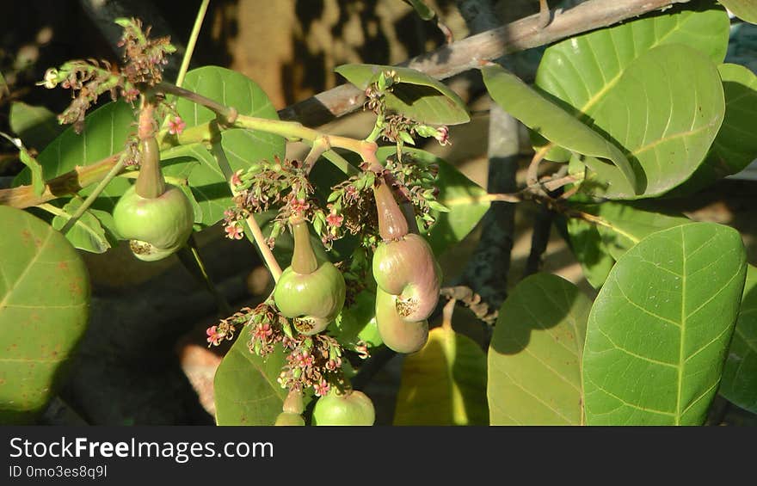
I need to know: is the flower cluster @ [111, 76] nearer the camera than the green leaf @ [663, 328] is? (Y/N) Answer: Y.
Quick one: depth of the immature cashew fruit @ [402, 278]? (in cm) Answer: Around 54.7 cm.
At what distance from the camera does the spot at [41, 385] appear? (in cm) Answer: Around 59.2 cm.
